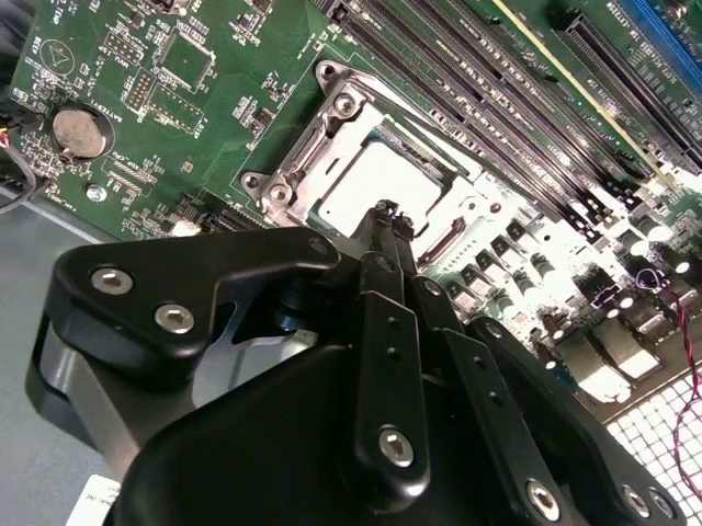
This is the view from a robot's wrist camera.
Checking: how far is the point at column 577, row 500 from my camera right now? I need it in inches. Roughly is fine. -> 3 inches.
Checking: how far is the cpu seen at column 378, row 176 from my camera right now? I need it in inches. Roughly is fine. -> 7 inches.
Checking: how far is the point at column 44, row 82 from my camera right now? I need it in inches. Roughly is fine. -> 7 inches.
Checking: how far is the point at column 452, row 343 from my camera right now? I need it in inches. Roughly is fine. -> 4 inches.
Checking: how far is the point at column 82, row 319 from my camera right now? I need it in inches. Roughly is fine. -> 3 inches.
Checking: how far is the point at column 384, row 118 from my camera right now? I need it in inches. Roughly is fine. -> 7 inches.
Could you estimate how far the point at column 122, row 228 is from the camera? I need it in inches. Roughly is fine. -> 8 inches.
